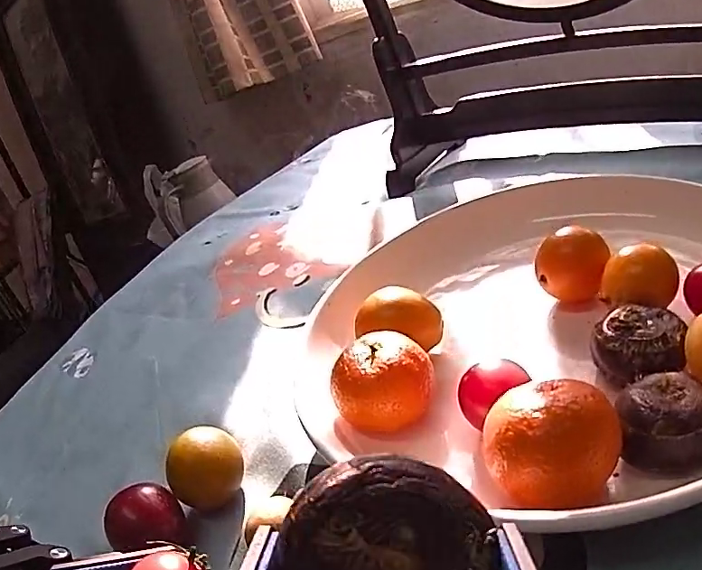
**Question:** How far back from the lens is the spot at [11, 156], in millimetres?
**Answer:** The spot at [11, 156] sits about 1883 millimetres away.

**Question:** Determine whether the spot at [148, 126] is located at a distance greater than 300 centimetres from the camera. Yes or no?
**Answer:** No.

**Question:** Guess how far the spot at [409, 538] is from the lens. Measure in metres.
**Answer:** 0.094 metres, roughly.

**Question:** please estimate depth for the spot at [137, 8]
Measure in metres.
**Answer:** The camera is 1.442 metres from the spot at [137, 8].

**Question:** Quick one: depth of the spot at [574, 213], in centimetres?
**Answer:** It's roughly 32.1 centimetres from the lens.

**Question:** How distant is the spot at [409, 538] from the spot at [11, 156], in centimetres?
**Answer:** Somewhere around 232.6 centimetres.

